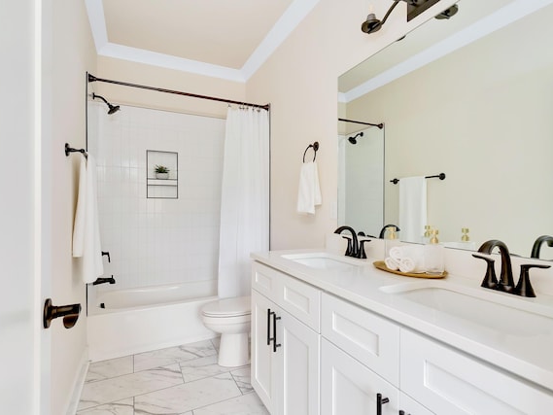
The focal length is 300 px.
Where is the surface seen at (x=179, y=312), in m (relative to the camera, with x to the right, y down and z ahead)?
(-0.82, 0.89, 2.50)

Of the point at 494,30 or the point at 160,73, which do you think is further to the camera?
the point at 160,73

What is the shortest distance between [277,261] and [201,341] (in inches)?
61.7

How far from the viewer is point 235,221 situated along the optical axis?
2.65 m

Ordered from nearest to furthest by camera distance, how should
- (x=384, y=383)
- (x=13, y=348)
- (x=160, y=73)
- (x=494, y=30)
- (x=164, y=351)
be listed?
(x=13, y=348), (x=384, y=383), (x=494, y=30), (x=164, y=351), (x=160, y=73)

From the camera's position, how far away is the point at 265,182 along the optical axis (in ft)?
8.91

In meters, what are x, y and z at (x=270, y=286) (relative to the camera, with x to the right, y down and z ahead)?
(-0.03, 0.41, 1.53)

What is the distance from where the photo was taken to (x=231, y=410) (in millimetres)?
1707

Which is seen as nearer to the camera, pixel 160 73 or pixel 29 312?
pixel 29 312

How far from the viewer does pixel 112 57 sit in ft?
9.22

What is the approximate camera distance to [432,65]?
1323 millimetres

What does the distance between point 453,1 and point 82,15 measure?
2.23 metres

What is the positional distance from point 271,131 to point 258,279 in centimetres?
151

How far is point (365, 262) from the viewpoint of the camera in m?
1.47

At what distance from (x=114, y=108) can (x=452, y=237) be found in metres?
2.72

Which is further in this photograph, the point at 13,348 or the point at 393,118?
the point at 393,118

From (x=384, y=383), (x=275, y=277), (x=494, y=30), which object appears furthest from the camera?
(x=275, y=277)

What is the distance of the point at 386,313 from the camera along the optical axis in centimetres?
81

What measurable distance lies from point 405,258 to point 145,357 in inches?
83.6

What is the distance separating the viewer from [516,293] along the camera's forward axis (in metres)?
0.91

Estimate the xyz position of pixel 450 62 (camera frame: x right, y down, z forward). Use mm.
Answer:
(729, -607, 1246)

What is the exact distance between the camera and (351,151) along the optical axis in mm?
1774

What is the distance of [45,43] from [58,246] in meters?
1.07
